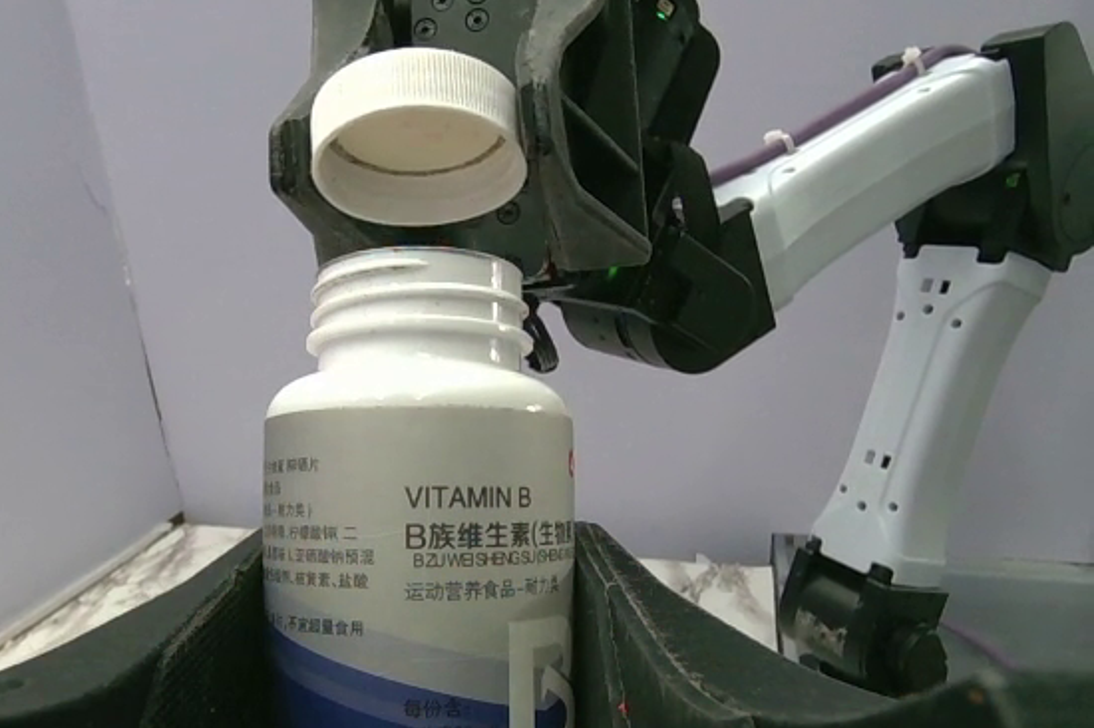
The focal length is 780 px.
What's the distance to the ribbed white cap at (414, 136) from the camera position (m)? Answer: 0.129 meters
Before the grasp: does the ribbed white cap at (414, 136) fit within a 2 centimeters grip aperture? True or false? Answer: false
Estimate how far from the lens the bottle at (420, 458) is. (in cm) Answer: 10.5 centimeters
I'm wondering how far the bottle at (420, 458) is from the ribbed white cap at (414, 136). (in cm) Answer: 5.8 centimeters
